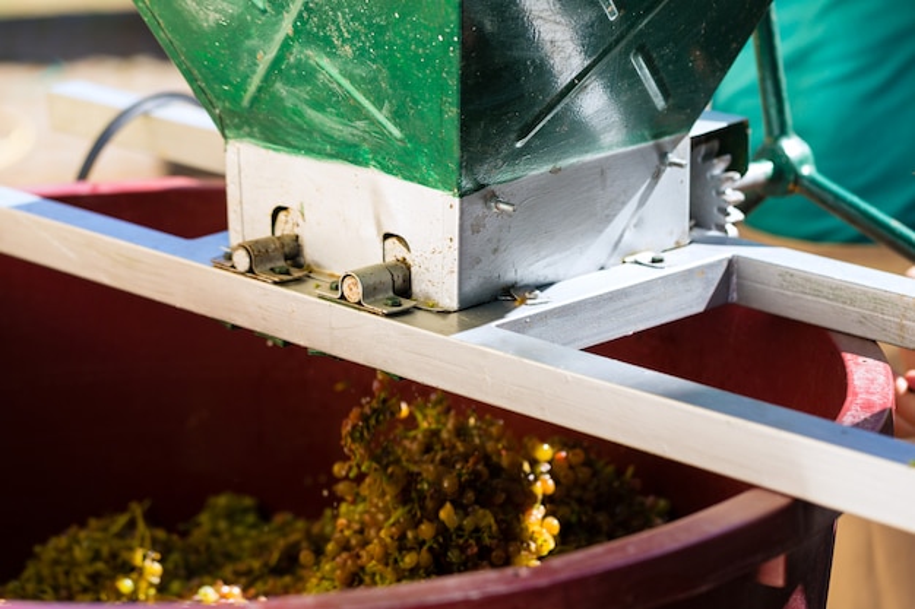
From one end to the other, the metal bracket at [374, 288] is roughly 0.08 m.
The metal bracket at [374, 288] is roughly 0.04 m across.
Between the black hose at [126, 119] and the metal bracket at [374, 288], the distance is 0.74 m.
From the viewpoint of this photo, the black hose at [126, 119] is 2.39 m away.
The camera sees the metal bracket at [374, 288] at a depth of 1.75 m.
